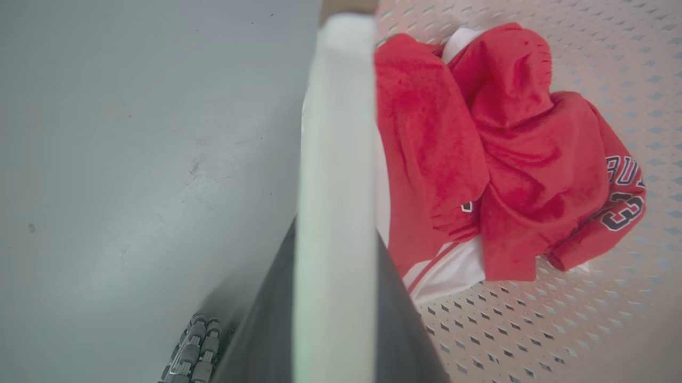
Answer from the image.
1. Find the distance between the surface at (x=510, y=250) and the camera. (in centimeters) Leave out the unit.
24.1
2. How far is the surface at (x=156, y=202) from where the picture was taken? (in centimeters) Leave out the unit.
35.9
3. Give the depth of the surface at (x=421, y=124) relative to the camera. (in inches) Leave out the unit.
8.4
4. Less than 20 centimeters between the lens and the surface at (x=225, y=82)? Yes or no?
No.
